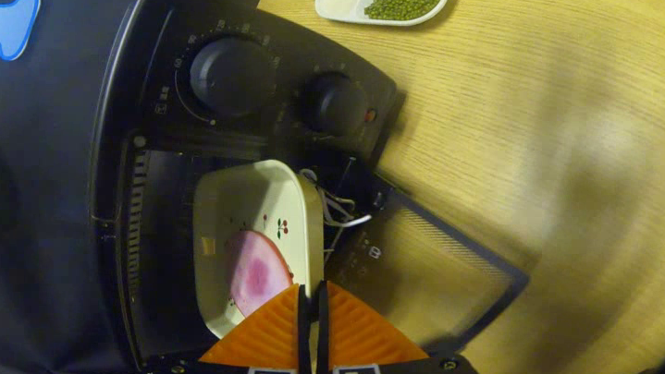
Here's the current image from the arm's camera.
Input: Determine whether the white dish at (254,232) is located at a distance greater than 9.7 cm from the camera.
Output: Yes
Input: What's the depth of the lowered door at (435,279) in this frame in cm? Just the number.
Output: 19.0
Input: How long would a straight line from the lowered door at (435,279) to the white dish at (254,232) be in cm? Just the number.
Output: 12.7
Input: Measure the straight-line distance from the spot at (217,35) to the spot at (103,269). In cm, please. Just the number.
Output: 15.0
Input: What's the length of the vector from the spot at (68,169) to the spot at (440,42) in cm? Just the number.
Output: 50.2
Input: Looking at this photo, is the spot at (68,169) or the spot at (217,35) farther from where the picture was taken?
Output: spot at (68,169)
Input: What depth would a depth sensor at the camera report for the spot at (274,282) in cm? Just the number.
Output: 15.4
Input: From the camera's viewpoint, is the spot at (103,269) closer in than the spot at (481,13)?
Output: Yes
